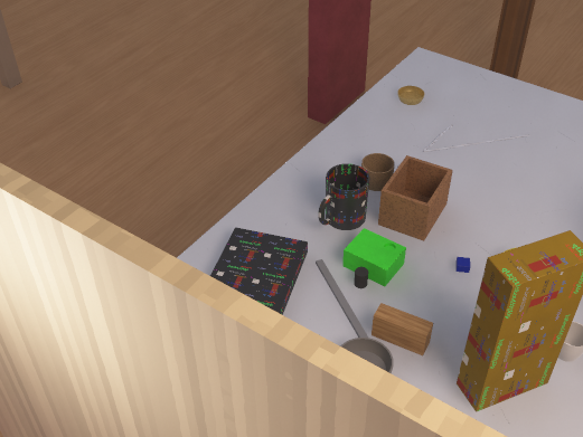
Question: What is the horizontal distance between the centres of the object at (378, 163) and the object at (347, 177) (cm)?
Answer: 11.4 centimetres

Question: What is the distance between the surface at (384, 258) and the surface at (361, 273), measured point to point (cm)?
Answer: 4.3 centimetres

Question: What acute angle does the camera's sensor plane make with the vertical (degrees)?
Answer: 42 degrees

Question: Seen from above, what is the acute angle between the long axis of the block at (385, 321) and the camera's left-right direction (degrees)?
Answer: 28 degrees

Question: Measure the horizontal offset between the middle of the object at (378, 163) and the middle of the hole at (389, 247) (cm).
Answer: 21.0 centimetres

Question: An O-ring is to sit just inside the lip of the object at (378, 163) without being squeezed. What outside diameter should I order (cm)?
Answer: 5.4 centimetres

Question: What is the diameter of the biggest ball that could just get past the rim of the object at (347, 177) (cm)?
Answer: 6.6 centimetres

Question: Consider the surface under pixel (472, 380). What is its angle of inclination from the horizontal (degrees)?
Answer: 90 degrees

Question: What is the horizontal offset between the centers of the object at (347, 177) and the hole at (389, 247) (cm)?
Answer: 13.0 centimetres

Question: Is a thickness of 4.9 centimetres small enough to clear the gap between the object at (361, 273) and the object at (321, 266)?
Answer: no

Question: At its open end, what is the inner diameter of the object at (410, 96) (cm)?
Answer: 5.3 centimetres

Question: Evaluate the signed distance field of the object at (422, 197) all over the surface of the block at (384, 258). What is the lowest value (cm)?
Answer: 5.6 centimetres

